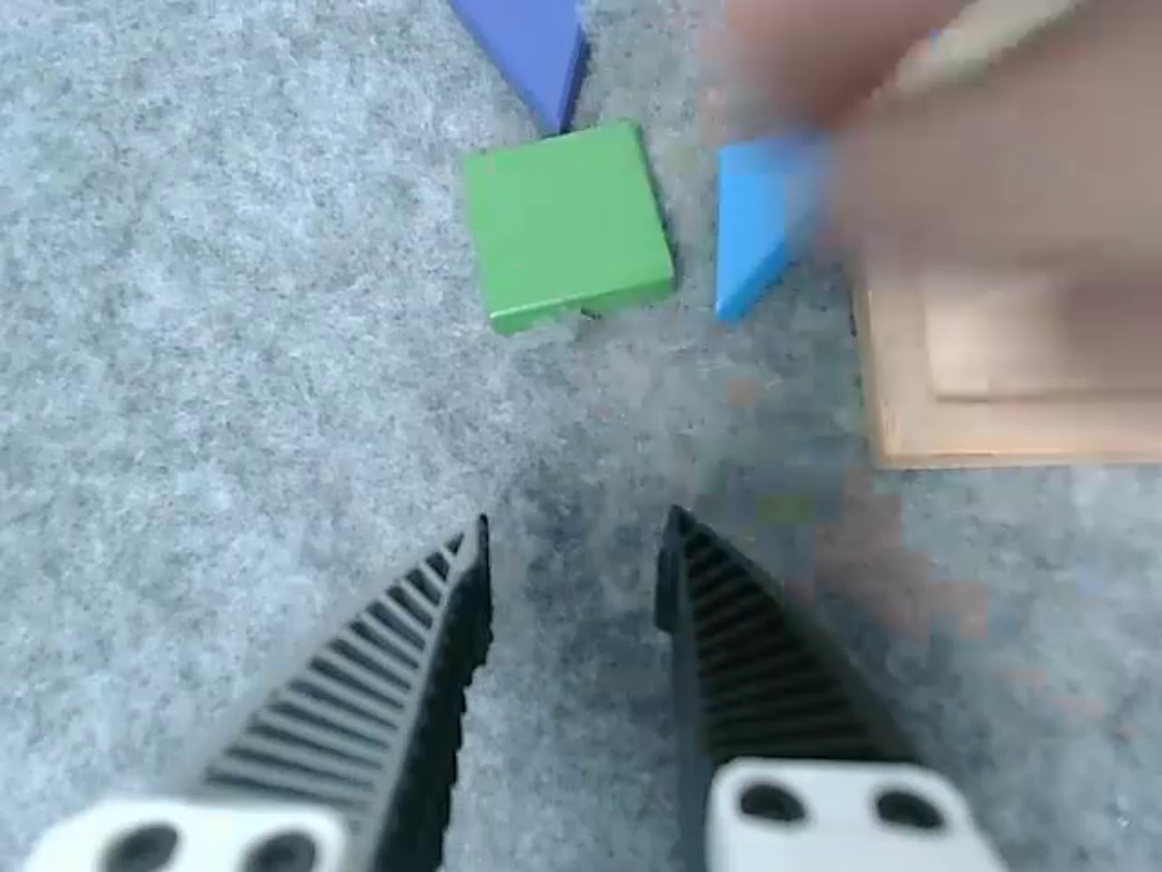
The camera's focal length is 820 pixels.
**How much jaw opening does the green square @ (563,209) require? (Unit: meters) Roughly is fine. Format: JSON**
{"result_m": 0.03}

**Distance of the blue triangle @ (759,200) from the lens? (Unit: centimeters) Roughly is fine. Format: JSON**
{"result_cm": 15}

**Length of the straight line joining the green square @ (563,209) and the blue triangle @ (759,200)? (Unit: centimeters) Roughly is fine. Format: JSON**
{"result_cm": 4}

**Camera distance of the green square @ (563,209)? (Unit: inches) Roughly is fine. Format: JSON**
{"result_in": 6}

